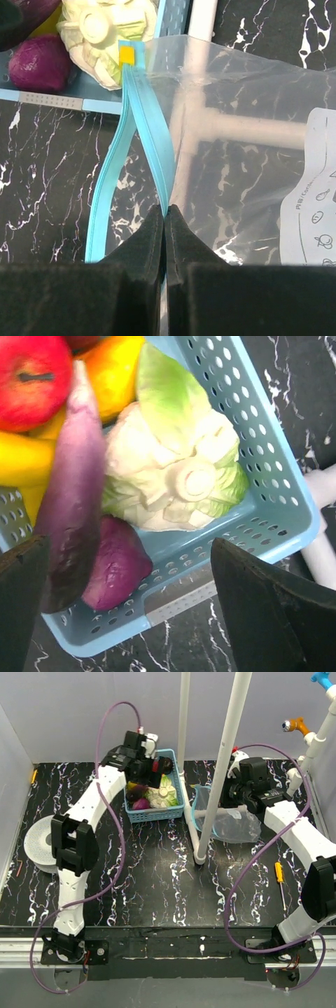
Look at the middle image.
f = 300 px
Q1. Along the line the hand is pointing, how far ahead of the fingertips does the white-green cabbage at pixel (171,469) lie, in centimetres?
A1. 7.0

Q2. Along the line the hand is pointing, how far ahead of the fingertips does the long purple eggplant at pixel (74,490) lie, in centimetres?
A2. 4.9

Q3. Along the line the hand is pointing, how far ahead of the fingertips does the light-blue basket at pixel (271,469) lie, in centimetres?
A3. 8.9

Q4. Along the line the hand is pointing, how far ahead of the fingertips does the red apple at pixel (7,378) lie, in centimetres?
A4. 8.1

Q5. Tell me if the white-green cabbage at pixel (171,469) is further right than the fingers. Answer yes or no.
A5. Yes.

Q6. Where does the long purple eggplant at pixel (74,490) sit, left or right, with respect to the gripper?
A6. left

